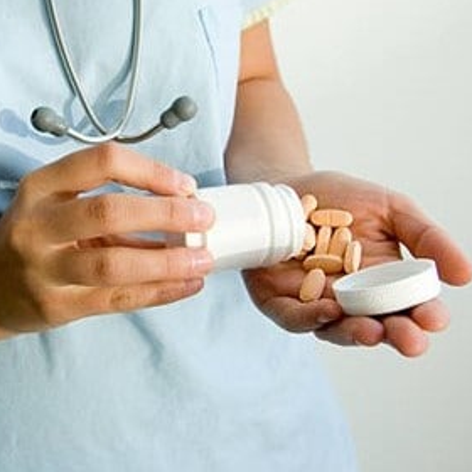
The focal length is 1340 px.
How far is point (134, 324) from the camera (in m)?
0.768
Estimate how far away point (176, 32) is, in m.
0.720
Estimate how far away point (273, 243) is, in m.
0.705
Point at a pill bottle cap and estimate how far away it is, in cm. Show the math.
Location: (388, 287)
Opposite edges: (337, 297), (437, 277)
Size in pixels = √((437 - 337)² + (297 - 277)²) = 102 px
Real size ≈ 5.1 cm
Distance from the camera = focal length · real size / size in pixels = 1340 · 5.1 / 102 = 67.0 cm
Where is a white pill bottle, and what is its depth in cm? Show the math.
Location: (250, 225)
Opposite edges: (169, 238), (305, 218)
Size in pixels = √((305 - 169)² + (238 - 218)²) = 137 px
Real size ≈ 7.2 cm
Distance from the camera = focal length · real size / size in pixels = 1340 · 7.2 / 137 = 70.4 cm
